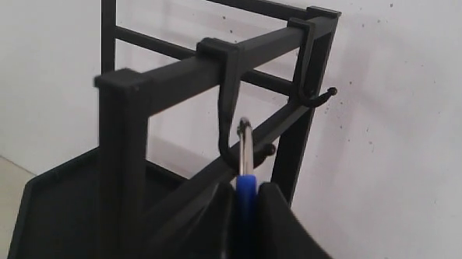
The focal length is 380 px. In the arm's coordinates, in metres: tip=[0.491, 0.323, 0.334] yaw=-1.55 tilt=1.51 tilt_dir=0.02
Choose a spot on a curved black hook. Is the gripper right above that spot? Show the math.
Curved black hook: pixel (227, 117)
Spot straight below the gripper: (246, 210)
Error right in the image: about -0.009 m
Error up in the image: about 0.040 m
Image right, in the arm's axes = (cos(yaw), sin(yaw)) = (cos(-1.55), sin(-1.55)) = (0.021, -1.000)
Image up, in the arm's axes = (-sin(yaw), cos(yaw)) = (1.000, 0.021)
Move = error right * image right + error up * image up = -0.009 * (0.021, -1.000) + 0.040 * (1.000, 0.021) = (0.040, 0.010) m
New position = tip + move = (0.491, 0.323) + (0.040, 0.010) = (0.531, 0.333) m
Length of the move = sqrt(0.040^2 + 0.010^2) = 0.041 m
Lined up (within 0.02 m)? 0.041 >= 0.02, so no
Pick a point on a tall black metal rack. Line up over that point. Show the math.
Tall black metal rack: pixel (121, 172)
Spot straight below the gripper: (246, 210)
Error right in the image: about -0.037 m
Error up in the image: about -0.005 m (measured in the arm's xy plane; from this camera angle, the point appears above the landing spot)
Image right, in the arm's axes = (cos(yaw), sin(yaw)) = (cos(-1.55), sin(-1.55)) = (0.021, -1.000)
Image up, in the arm's axes = (-sin(yaw), cos(yaw)) = (1.000, 0.021)
Move = error right * image right + error up * image up = -0.037 * (0.021, -1.000) + (-0.005) * (1.000, 0.021) = (-0.006, 0.037) m
New position = tip + move = (0.491, 0.323) + (-0.006, 0.037) = (0.485, 0.360) m
Length of the move = sqrt((-0.006)^2 + 0.037^2) = 0.037 m
Lined up before moving (within 0.02 m)? 0.037 >= 0.02, so no
